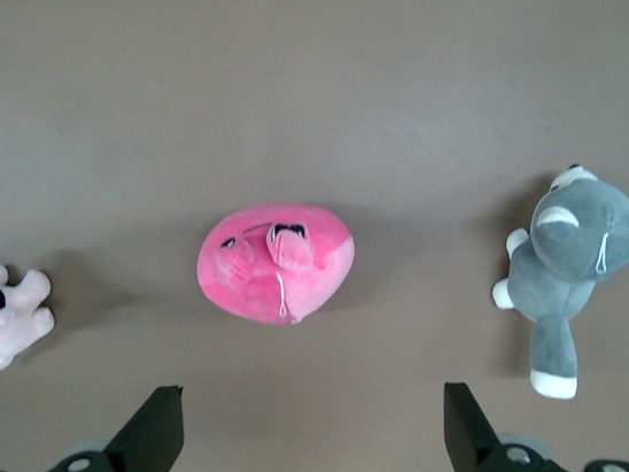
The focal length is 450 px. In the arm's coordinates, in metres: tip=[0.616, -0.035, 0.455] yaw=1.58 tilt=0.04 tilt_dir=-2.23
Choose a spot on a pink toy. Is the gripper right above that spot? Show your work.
Pink toy: pixel (274, 260)
Going straight down, the gripper lands at: (339, 254)
Gap right in the image: about -0.064 m
Gap up in the image: about 0.005 m
Image right, in the arm's axes = (cos(yaw), sin(yaw)) = (cos(1.58), sin(1.58)) = (-0.009, 1.000)
Image up, in the arm's axes = (-sin(yaw), cos(yaw)) = (-1.000, -0.009)
Move = gap right * image right + gap up * image up = -0.064 * (-0.009, 1.000) + 0.005 * (-1.000, -0.009) = (-0.004, -0.064) m
Target = tip + move = (0.616, -0.035) + (-0.004, -0.064) = (0.612, -0.099) m
Distance to move = sqrt((-0.004)^2 + (-0.064)^2) = 0.064 m
Lined up (within 0.02 m)? 0.064 >= 0.02, so no
